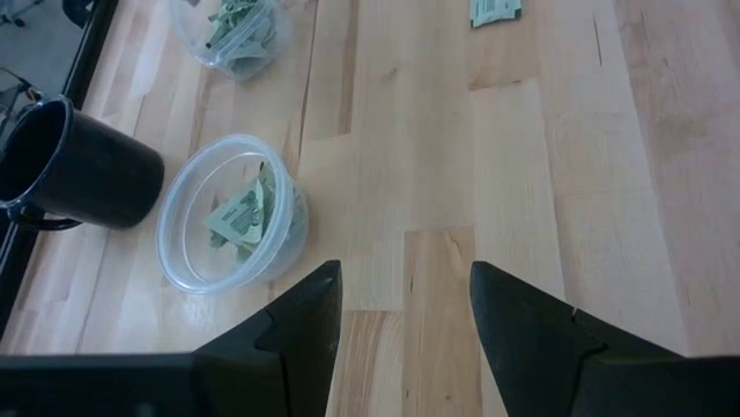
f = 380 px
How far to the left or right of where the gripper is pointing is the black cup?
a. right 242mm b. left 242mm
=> b. left 242mm
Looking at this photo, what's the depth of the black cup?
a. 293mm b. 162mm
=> a. 293mm
